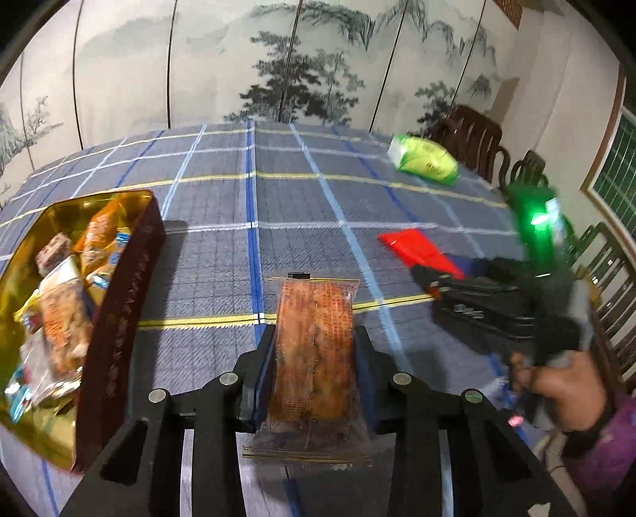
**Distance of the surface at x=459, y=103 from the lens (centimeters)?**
104.2 centimeters

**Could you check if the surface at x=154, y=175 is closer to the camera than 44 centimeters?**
Yes

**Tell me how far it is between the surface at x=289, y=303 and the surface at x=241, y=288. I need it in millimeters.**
83 millimeters

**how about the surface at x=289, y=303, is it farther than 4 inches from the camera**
Yes

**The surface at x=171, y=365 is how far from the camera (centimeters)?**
13.9 centimeters

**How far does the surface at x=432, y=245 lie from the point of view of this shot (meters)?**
0.258 meters

